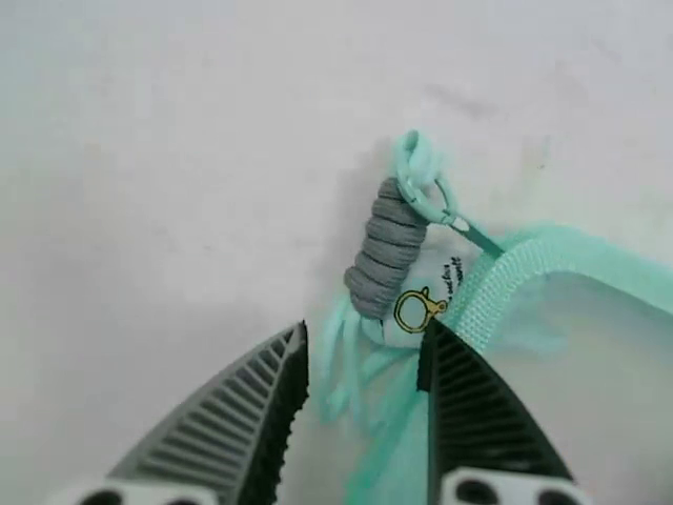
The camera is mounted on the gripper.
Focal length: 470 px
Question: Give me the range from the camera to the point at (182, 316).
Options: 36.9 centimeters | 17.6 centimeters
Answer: 17.6 centimeters

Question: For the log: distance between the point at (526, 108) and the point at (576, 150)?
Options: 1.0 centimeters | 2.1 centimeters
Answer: 2.1 centimeters

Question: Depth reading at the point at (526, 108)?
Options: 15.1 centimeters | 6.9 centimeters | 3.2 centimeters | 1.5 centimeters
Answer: 15.1 centimeters

